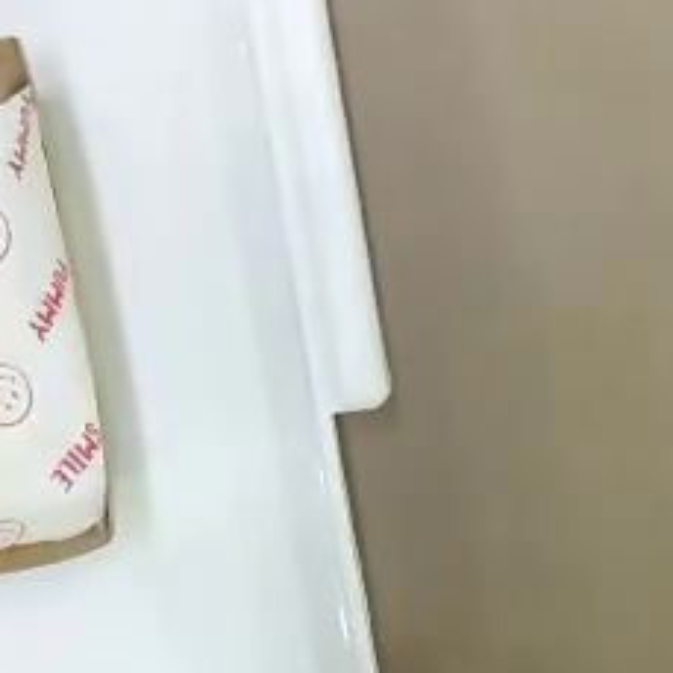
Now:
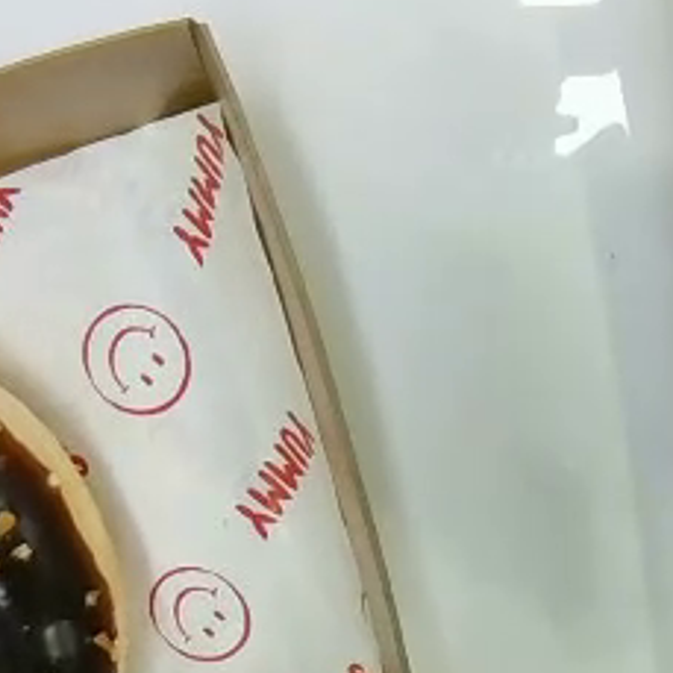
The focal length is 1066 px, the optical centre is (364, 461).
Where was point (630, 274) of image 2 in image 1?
[237, 184]
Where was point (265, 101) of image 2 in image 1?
[54, 89]
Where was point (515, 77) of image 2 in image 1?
[182, 82]
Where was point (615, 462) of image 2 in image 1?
[232, 293]
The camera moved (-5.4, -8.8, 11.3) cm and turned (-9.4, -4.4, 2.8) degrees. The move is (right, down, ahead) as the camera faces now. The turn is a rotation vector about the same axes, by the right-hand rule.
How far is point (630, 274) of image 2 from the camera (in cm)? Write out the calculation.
Same point in image 1: (237, 184)
Lens distortion: too large to triangulate
Depth ≈ 14.4 cm
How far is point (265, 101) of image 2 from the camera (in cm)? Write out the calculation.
Same point in image 1: (54, 89)
Lens distortion: too large to triangulate
Depth ≈ 14.2 cm
